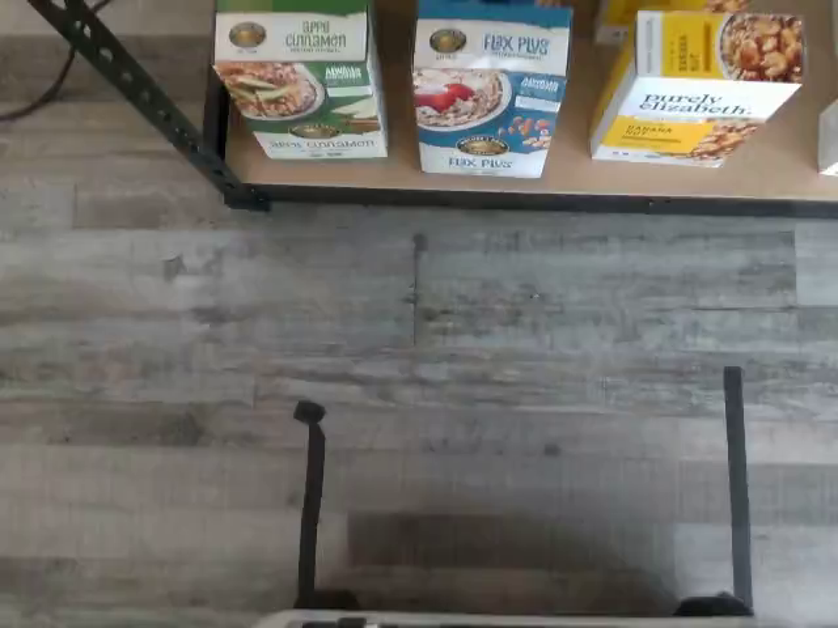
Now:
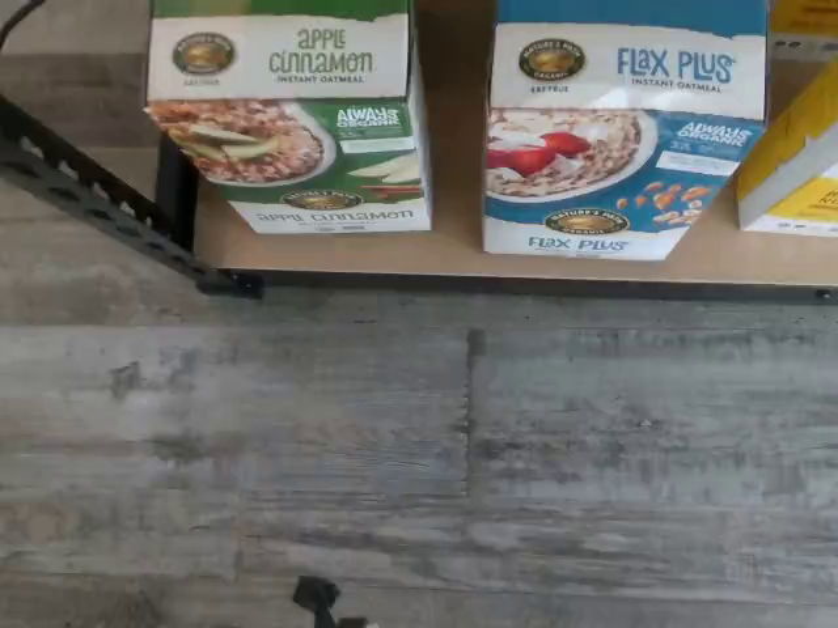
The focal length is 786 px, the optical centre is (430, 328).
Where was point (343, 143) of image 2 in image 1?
[329, 89]
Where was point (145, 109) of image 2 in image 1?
[213, 66]
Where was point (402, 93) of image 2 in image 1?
[363, 58]
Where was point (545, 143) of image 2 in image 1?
[447, 90]
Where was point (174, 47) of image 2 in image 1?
[230, 30]
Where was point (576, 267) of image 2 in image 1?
[483, 182]
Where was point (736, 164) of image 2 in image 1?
[558, 104]
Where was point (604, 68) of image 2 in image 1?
[476, 46]
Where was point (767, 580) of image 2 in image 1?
[615, 399]
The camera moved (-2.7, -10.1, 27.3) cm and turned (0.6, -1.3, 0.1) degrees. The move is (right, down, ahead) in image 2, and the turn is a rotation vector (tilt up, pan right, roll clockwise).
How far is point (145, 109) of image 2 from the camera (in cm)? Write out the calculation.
Same point in image 1: (213, 66)
Lens distortion: small
Corrected for the turn = (213, 66) rotated by (-0.6, 1.3, -0.1) degrees = (232, 77)
Disparity in x = 232 - 145 = 87 px
Pixels from centre = 232 - 430 = -198 px
Depth = (focal length * move right - pixels from centre * move ahead) / disparity = (786 * (-2.7) - (-198) * 27.3) / 87 = (-2122.2 - (-5405.4)) / 87 = 3283.2 / 87 = 37.7 cm
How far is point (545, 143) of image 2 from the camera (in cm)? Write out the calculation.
Same point in image 1: (447, 90)
Lens distortion: small
Corrected for the turn = (447, 90) rotated by (-0.6, 1.3, -0.1) degrees = (464, 99)
Disparity in x = 464 - 545 = -81 px
Pixels from centre = 464 - 430 = 34 px
Depth = (focal length * move right - pixels from centre * move ahead) / disparity = (786 * (-2.7) - 34 * 27.3) / (-81) = (-2122.2 - 928.2) / (-81) = -3050.4 / (-81) = 37.7 cm
